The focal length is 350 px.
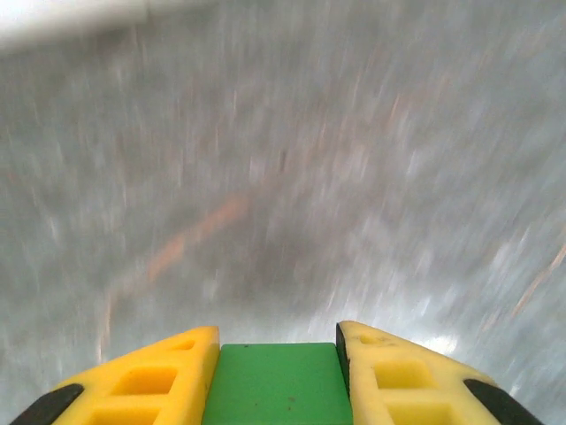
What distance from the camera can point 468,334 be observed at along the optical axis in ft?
0.52

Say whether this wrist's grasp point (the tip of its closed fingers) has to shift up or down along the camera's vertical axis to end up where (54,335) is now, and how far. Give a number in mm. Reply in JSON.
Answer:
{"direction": "down", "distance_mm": 22}

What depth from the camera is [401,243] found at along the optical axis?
16.2 centimetres

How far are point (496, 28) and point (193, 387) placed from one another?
0.20m

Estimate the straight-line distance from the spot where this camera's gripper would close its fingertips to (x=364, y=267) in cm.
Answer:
7.9

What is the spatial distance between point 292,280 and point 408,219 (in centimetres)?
6.1

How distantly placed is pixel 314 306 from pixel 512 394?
9.9 centimetres

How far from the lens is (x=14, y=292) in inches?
6.36

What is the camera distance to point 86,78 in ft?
0.54

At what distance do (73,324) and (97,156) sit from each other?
8.0cm

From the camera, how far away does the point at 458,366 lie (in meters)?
0.07

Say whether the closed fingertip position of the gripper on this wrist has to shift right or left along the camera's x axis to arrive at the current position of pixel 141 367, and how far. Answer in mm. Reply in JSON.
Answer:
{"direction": "left", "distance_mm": 28}

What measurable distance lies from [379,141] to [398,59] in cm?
4.1

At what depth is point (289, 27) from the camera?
6.54 inches

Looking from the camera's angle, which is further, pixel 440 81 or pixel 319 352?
pixel 440 81

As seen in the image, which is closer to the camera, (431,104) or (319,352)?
(319,352)

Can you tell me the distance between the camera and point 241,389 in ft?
0.24

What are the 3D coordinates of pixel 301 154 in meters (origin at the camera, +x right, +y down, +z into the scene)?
(0.011, -0.028, 0.164)

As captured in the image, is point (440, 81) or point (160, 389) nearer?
point (160, 389)

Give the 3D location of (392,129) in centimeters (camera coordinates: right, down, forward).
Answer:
(5.4, -4.0, 16.4)

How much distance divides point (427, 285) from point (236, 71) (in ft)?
0.44

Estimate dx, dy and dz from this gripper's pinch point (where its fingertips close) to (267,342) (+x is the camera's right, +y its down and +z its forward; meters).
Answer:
(-0.006, 0.025, 0.067)

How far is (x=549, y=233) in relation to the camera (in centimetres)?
16.2

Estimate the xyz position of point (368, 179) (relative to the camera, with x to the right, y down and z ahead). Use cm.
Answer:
(4.2, -1.6, 16.3)

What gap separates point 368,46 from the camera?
0.17 m
